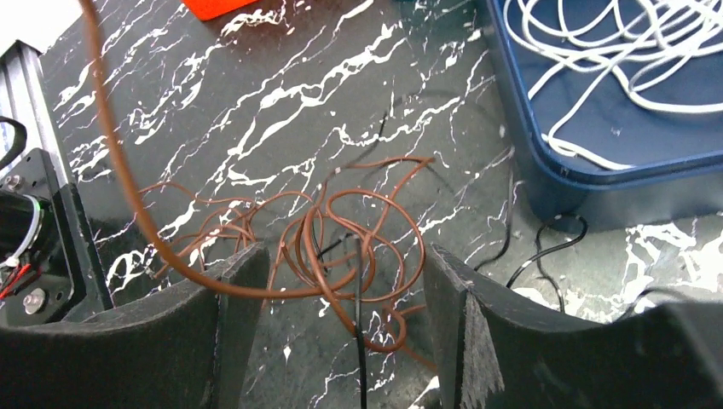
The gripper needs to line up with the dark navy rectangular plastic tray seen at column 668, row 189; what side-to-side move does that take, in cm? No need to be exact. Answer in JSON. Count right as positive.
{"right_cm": 11}
